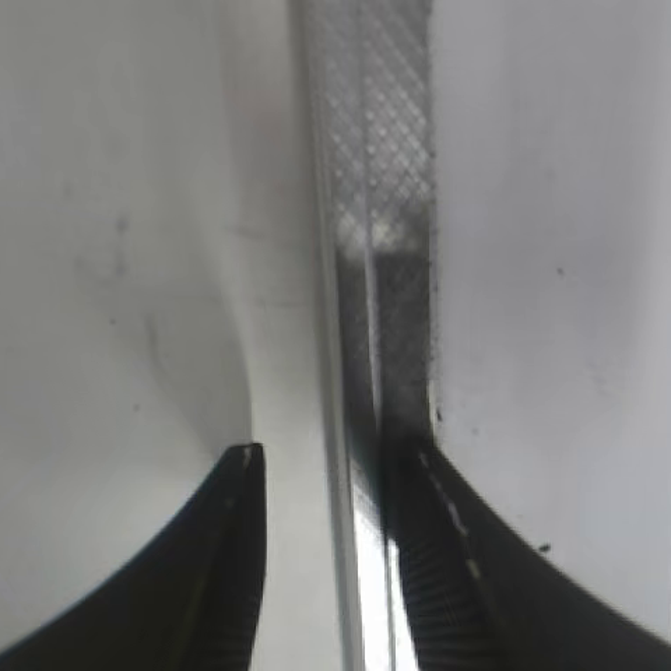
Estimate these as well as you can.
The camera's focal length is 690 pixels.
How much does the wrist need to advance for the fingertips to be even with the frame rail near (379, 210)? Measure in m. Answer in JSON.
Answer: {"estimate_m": 0.012}
